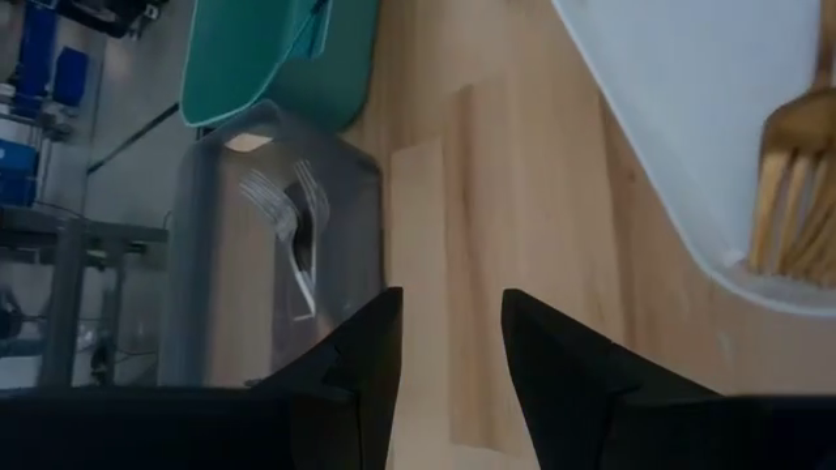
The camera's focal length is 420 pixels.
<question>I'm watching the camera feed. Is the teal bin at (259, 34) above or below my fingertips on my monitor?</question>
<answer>Above.</answer>
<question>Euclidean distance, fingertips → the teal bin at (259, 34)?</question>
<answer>36.1 cm.</answer>
